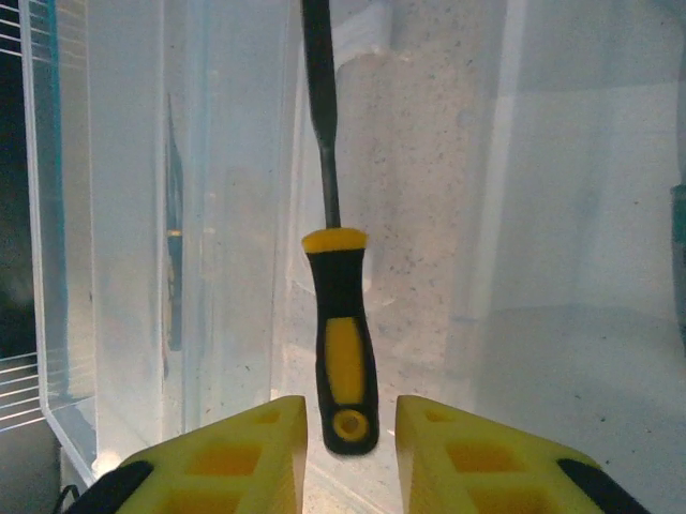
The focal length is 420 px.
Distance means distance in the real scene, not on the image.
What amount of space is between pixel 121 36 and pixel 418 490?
0.47m

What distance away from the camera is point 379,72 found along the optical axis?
7.89 inches

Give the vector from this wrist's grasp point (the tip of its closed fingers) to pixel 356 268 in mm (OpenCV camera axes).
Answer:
(2, -33, 23)

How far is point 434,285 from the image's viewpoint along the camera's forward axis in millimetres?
190

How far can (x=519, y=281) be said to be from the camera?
0.16 meters

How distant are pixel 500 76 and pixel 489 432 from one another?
14.1 centimetres

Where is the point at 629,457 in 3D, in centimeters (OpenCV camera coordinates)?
(9.8, 6.8, 14.3)

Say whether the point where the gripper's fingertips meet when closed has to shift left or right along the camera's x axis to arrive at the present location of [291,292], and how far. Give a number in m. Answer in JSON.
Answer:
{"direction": "left", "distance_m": 0.034}

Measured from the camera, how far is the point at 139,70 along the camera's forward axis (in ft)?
1.24

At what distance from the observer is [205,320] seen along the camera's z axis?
331 mm

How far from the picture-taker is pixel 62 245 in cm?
59.0

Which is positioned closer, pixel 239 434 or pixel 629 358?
pixel 239 434

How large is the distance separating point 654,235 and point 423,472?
0.393ft

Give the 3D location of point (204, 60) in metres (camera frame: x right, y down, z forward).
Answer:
(-0.102, -0.146, 0.303)

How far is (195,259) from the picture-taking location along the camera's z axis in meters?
0.33

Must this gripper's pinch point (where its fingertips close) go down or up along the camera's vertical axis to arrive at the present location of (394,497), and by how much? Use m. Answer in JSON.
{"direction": "down", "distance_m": 0.087}

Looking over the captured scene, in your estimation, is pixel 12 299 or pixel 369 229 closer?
pixel 369 229

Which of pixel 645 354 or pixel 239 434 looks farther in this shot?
pixel 645 354

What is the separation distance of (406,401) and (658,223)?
0.11 metres

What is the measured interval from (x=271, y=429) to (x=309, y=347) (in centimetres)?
17.7

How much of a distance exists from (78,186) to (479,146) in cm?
52.4

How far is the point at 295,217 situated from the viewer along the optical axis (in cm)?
25.0

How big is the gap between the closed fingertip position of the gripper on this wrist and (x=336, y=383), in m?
0.01

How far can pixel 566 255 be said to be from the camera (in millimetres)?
152

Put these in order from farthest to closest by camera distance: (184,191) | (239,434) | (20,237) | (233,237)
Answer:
(20,237), (184,191), (233,237), (239,434)

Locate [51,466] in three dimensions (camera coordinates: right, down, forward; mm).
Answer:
(-480, 337, 681)

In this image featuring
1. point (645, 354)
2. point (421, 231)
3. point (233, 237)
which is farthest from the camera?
point (233, 237)
